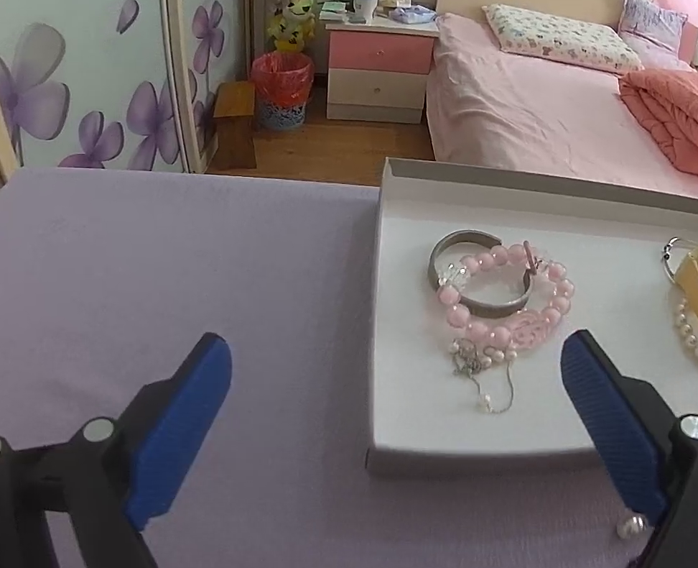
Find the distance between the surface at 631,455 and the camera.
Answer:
The surface at 631,455 sits about 7.1 cm away.
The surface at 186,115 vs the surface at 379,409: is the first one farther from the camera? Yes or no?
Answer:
Yes
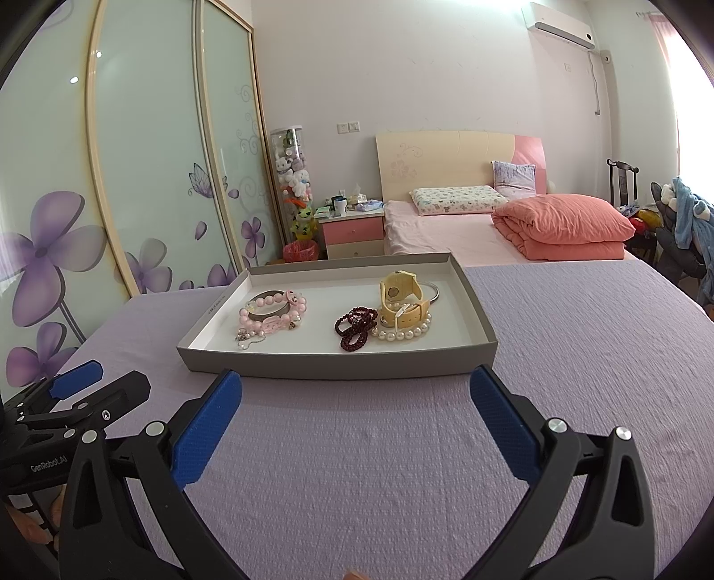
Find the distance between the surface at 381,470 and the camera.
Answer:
The surface at 381,470 sits about 16.1 cm away.
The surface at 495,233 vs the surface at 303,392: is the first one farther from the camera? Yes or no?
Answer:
Yes
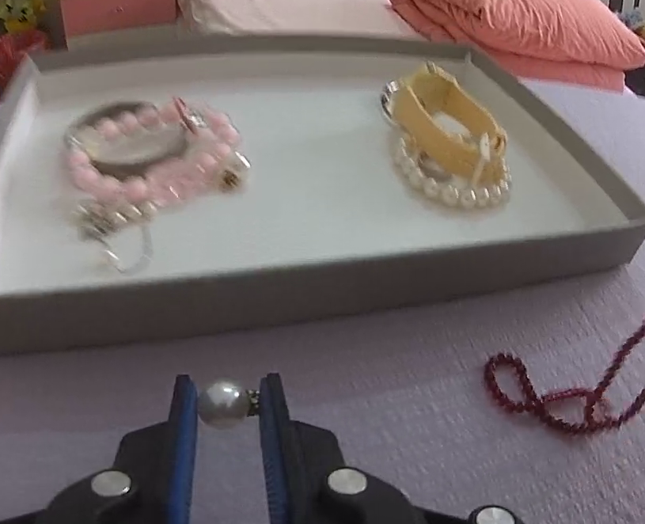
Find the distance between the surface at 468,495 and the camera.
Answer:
The surface at 468,495 sits about 14.4 cm away.
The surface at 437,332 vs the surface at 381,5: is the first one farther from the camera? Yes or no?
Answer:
No
